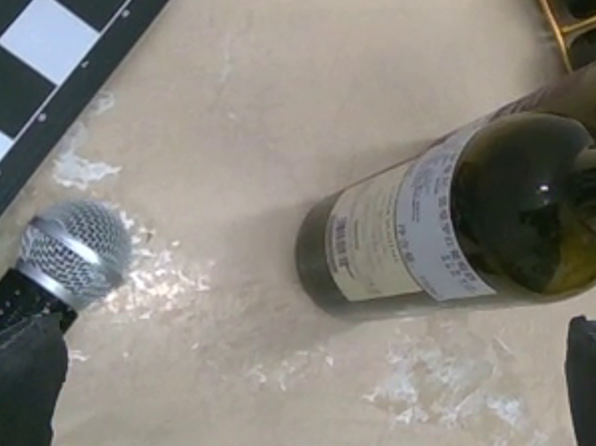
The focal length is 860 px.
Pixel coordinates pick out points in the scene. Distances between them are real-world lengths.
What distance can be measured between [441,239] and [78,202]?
18.2 cm

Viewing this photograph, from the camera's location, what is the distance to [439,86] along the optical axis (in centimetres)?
53.1

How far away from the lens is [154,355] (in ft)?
1.47

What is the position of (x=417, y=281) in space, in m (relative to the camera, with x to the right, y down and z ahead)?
(0.051, 0.024, 0.358)

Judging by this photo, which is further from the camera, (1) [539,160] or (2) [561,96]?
(2) [561,96]

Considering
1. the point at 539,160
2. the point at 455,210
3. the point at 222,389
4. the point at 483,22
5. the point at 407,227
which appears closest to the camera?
the point at 539,160

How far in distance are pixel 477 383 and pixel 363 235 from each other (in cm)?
16.8

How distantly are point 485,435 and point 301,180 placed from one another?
186 millimetres

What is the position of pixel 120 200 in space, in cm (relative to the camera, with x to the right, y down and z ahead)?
(-9.1, -1.2, 45.4)

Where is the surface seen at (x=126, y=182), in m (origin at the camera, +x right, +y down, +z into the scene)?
(-0.089, -0.022, 0.456)

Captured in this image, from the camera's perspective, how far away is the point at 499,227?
0.995 ft

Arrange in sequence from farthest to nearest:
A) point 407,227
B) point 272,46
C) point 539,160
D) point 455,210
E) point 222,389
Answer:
point 272,46, point 222,389, point 407,227, point 455,210, point 539,160

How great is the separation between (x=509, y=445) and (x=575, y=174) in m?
0.27

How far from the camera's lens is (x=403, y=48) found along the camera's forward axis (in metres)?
0.53

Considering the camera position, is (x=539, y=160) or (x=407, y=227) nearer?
(x=539, y=160)

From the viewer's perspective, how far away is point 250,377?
0.46 metres

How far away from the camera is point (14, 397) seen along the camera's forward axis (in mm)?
122

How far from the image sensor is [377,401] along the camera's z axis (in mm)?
486

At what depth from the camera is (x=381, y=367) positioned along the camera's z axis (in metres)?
0.49

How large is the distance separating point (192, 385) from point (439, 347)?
14.8cm

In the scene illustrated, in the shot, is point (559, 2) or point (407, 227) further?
point (559, 2)

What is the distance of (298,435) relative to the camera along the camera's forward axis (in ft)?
1.53

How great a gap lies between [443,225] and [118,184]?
0.20m
